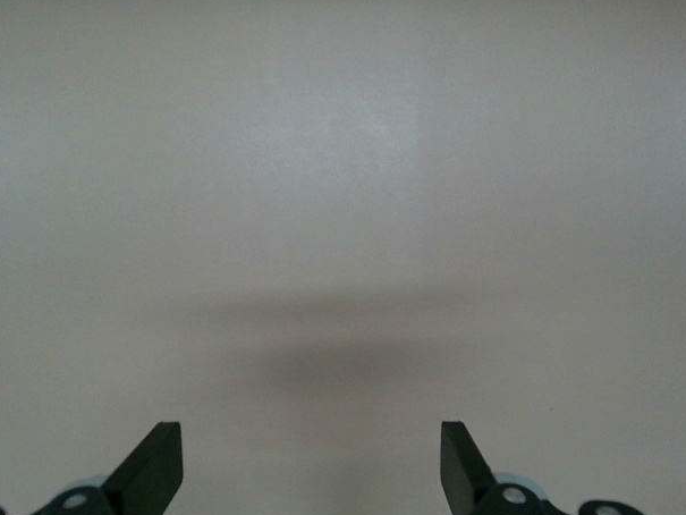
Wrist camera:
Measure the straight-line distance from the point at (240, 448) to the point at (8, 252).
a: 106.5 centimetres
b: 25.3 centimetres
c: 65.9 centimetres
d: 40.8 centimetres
d

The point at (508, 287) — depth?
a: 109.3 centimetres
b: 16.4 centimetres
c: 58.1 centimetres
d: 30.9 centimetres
c

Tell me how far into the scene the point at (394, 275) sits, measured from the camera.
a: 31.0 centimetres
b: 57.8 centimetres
b

